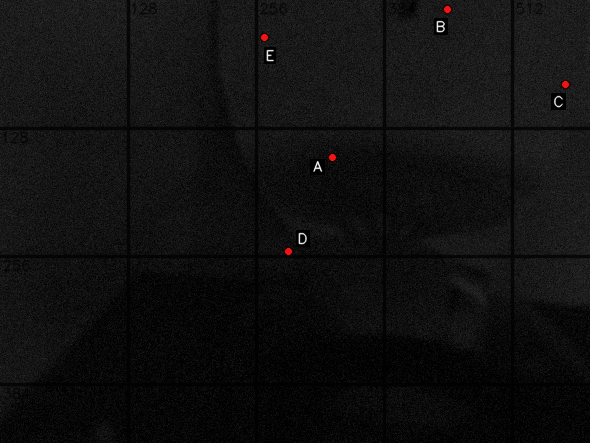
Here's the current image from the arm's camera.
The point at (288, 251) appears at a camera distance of 94 mm.
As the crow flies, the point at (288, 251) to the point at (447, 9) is 32 mm.
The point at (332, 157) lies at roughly 86 mm from the camera.
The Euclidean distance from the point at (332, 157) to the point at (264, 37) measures 15 mm.
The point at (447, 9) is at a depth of 88 mm.
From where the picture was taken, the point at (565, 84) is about 87 mm away.
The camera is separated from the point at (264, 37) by 88 mm.
